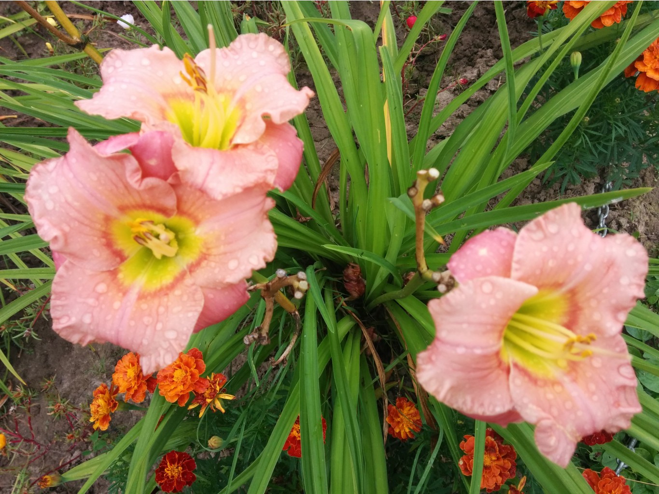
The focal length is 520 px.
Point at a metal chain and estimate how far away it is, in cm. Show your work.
Location: (604, 212)
Opposite edges: (601, 236), (608, 182)
Size in pixels = √((608 − 601)² + (236 − 182)²) = 54 px
Real size ≈ 6.2 cm
Depth = focal length × real size ÷ size in pixels = 520 × 6.2 ÷ 54 = 59.7 cm
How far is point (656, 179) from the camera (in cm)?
64.4
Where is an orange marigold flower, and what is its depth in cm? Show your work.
Location: (182, 377)
Opposite edges: (165, 399), (201, 352)
Size in pixels = √((201 − 165)² + (399 − 352)²) = 59 px
Real size ≈ 4.6 cm
Depth = focal length × real size ÷ size in pixels = 520 × 4.6 ÷ 59 = 40.5 cm
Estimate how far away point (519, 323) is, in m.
0.268
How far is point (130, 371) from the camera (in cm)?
42.9
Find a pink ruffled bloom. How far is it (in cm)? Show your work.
Location: (539, 330)
Opposite edges: (507, 423), (577, 205)
Size in pixels = √((577 − 507)² + (423 − 205)²) = 229 px
Real size ≈ 11.1 cm
Depth = focal length × real size ÷ size in pixels = 520 × 11.1 ÷ 229 = 25.2 cm
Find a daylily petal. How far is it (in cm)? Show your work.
Location: (124, 313)
Opposite edges: (52, 298), (191, 327)
Size in pixels = √((191 − 52)² + (327 − 298)²) = 142 px
Real size ≈ 7.4 cm
Depth = focal length × real size ÷ size in pixels = 520 × 7.4 ÷ 142 = 27.1 cm
